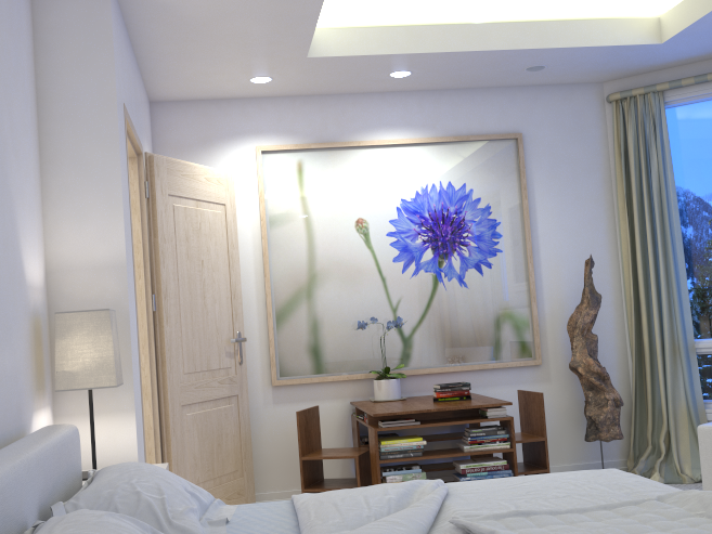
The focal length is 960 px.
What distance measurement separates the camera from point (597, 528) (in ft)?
7.40

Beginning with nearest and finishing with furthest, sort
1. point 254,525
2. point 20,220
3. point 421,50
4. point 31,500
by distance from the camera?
point 31,500, point 254,525, point 20,220, point 421,50

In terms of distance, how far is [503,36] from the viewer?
5.26 m

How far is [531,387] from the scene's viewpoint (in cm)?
601

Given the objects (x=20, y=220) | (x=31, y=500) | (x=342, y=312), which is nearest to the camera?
(x=31, y=500)

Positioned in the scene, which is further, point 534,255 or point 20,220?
point 534,255

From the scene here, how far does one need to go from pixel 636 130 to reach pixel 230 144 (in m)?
2.53

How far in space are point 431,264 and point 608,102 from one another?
5.10 feet

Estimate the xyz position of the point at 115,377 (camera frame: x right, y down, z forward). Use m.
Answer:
(-0.83, 0.38, 3.30)

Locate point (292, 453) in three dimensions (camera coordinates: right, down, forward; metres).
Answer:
(-0.39, 1.12, 5.77)

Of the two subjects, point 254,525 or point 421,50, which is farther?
point 421,50

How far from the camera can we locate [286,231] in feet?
19.2

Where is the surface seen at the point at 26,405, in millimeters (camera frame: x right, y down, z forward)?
(-1073, 452, 3100)

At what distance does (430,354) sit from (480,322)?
37cm

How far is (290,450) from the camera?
5773 mm

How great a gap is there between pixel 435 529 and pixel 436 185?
3689mm

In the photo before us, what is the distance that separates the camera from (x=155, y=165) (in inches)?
194

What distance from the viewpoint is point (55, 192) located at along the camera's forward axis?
143 inches

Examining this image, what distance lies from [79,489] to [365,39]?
9.95 feet

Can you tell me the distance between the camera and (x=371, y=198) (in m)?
5.94

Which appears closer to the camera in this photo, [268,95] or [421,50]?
[421,50]

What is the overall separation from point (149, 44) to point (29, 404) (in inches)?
85.3

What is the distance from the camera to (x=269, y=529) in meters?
2.73
